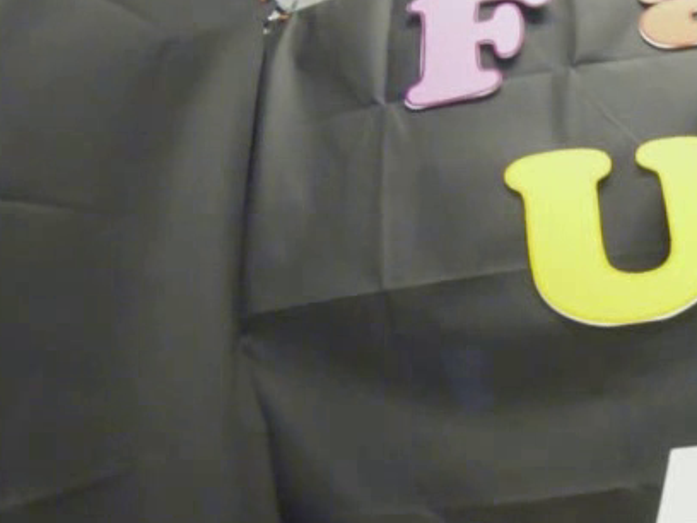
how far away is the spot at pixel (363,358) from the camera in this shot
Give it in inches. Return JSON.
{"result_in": 33.9}

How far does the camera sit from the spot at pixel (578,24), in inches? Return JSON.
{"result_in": 36.7}

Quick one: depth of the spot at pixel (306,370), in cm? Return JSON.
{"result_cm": 89.0}

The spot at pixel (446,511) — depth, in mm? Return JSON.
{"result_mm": 753}

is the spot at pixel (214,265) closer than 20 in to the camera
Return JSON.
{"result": false}

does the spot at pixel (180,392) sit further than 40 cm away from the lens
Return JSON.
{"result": true}

